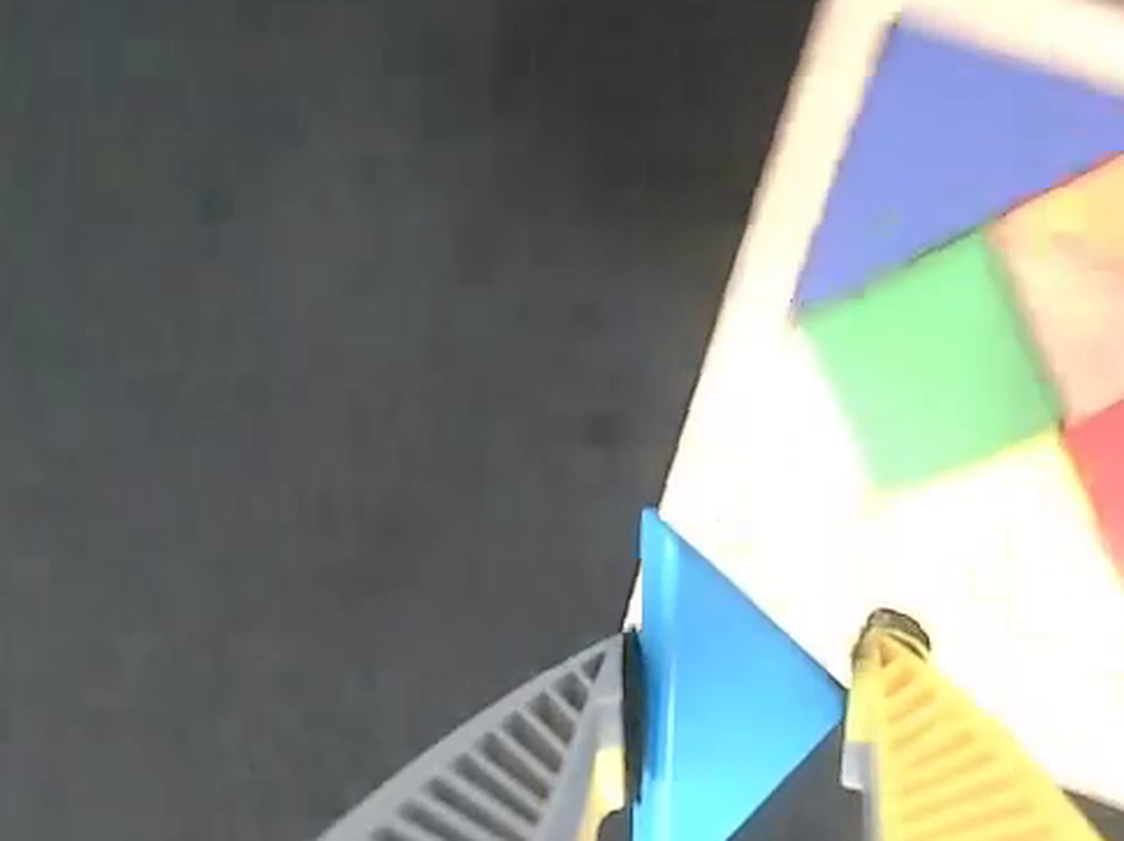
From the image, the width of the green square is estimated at 3 centimetres.
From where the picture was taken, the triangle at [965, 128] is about 16 centimetres away.
